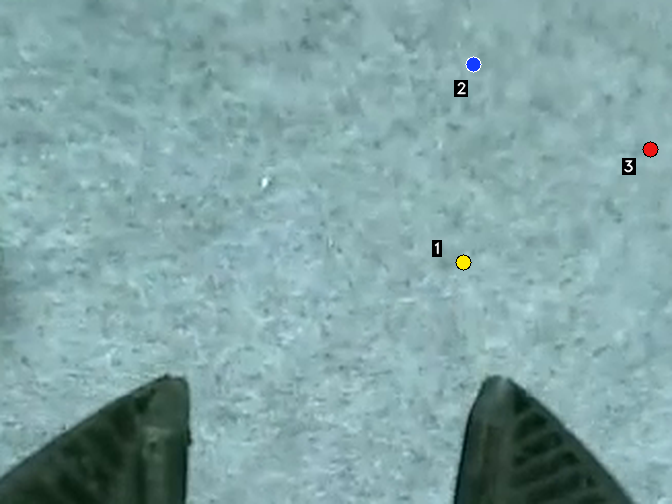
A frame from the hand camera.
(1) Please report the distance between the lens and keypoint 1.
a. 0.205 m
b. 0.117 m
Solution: a.
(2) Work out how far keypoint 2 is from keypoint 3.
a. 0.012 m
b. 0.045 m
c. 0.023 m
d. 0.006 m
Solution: b.
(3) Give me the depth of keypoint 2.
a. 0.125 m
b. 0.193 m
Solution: b.
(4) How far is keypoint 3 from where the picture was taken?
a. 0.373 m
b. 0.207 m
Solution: b.
